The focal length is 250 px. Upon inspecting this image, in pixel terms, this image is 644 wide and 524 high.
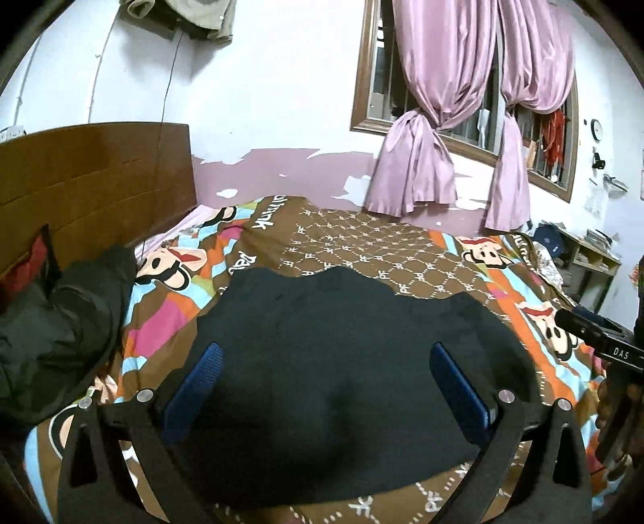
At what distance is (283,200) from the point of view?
40.74 inches

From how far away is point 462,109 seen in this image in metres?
0.94

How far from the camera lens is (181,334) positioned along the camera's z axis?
40.6 centimetres

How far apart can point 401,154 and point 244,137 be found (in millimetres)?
806

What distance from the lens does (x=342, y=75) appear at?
95.1 centimetres

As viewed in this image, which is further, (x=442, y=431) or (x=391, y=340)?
(x=391, y=340)

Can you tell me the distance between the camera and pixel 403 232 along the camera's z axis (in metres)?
1.06

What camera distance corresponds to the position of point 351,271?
34.7 cm

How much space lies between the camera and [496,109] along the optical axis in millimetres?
967

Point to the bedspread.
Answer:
[382,245]

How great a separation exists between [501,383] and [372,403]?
218 mm

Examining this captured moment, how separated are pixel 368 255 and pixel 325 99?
2.822 ft

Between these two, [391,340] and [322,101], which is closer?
[391,340]

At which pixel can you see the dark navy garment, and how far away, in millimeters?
(341, 362), 224 millimeters

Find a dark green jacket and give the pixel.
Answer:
(56,334)

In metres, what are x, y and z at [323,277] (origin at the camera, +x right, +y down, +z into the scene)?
(0.000, 0.008, 0.333)

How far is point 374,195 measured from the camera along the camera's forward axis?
1.20 meters

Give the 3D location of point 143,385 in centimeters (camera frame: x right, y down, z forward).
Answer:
(-26.9, 17.1, 26.8)

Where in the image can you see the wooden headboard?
(96,181)

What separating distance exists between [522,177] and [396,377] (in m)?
1.55

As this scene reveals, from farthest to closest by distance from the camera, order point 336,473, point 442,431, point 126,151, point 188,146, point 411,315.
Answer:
point 188,146
point 126,151
point 411,315
point 442,431
point 336,473
